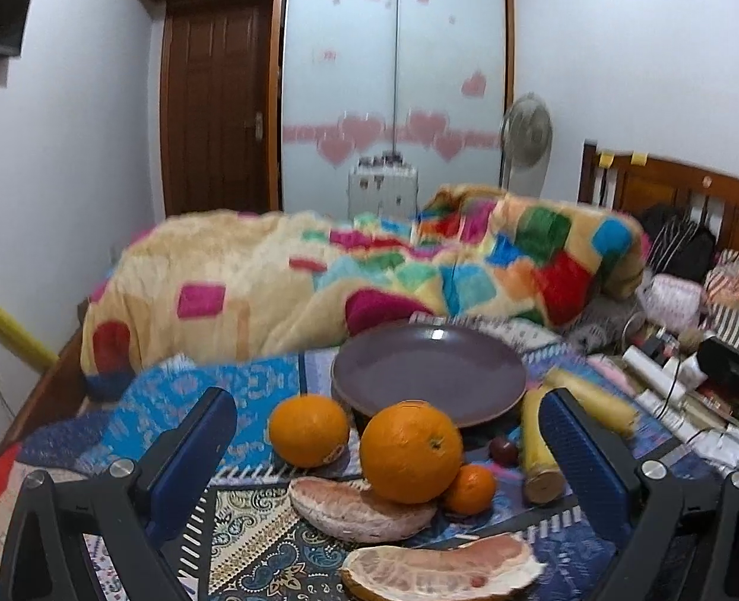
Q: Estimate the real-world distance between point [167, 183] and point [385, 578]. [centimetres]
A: 290.9cm.
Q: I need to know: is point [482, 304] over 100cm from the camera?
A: No.
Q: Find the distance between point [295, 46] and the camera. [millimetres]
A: 1715mm.
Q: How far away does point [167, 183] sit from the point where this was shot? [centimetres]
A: 238.6cm.
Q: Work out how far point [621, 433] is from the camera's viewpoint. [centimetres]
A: 24.1cm.
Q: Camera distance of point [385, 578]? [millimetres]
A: 157mm.
